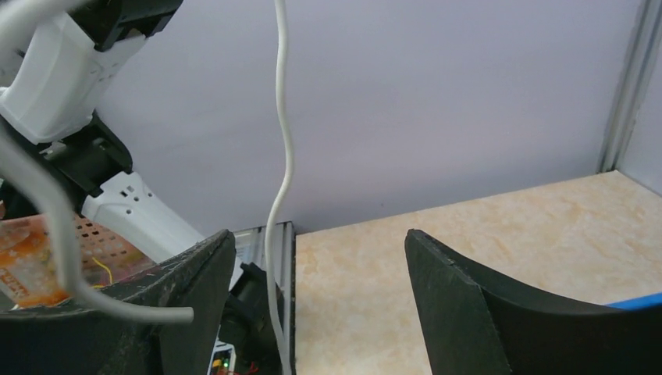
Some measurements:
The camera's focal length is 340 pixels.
When pixel (314, 60) and pixel (517, 137) are compared by distance to the camera, the closer is pixel (314, 60).
Seen from the camera, pixel (355, 186) lies at a depth of 740mm.
From the lens, pixel (343, 319) is about 538mm away.
distance from pixel (355, 186) to pixel (517, 137) is roughly 358mm
From the viewpoint of this photo, pixel (79, 30) is 253mm away.
Of the two, pixel (194, 196) and pixel (65, 117), the one nearest the camera is pixel (65, 117).
